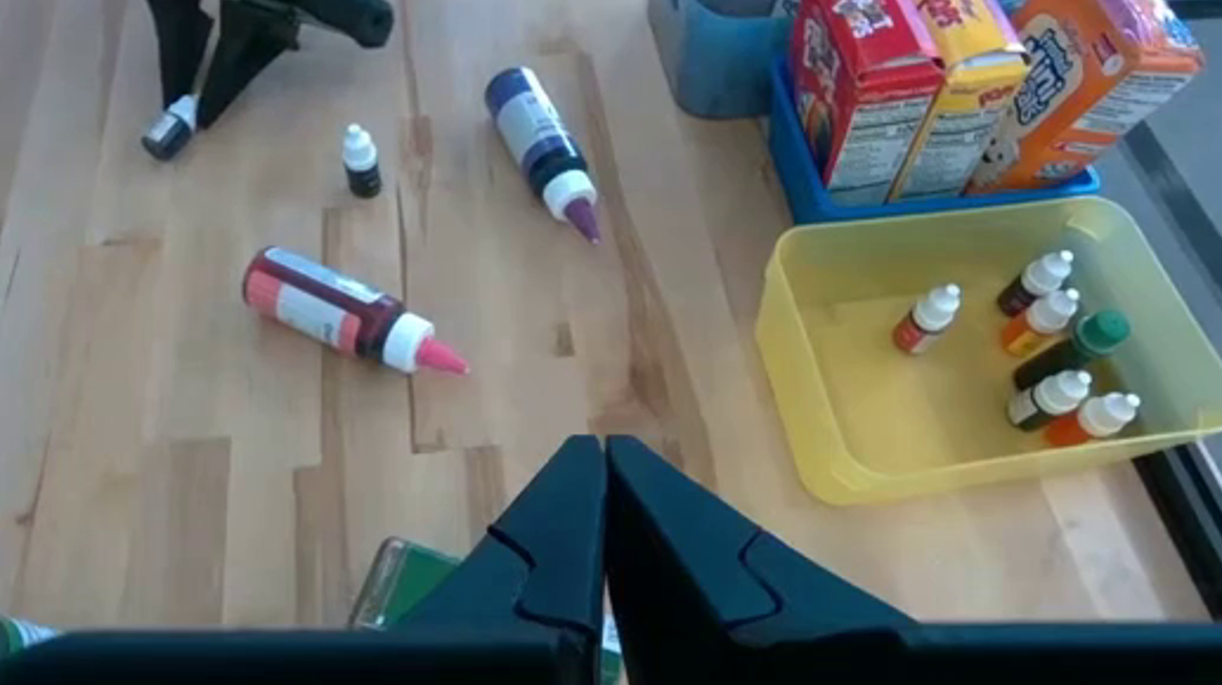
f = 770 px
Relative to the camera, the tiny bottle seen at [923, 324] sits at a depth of 15.1 inches.
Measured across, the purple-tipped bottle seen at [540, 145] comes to 1.3 inches.
